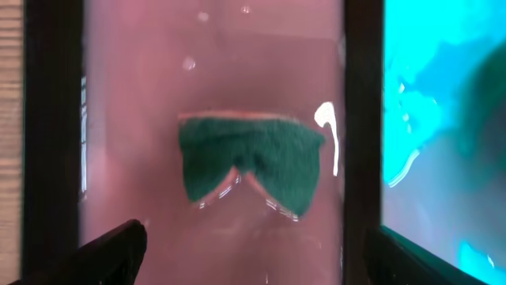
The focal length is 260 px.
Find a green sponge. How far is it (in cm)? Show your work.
Location: (269, 146)
Opposite edges: (182, 153), (319, 171)
Size in the image = sqrt((319 - 182)**2 + (171 - 153)**2) = 138 px
Physical size ~ 8.8 cm
Depth = focal length * physical size / size in the image = 260 * 8.8 / 138 = 16.6 cm
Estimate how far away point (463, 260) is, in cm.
16.7
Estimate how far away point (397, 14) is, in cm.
16.8
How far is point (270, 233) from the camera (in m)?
0.165
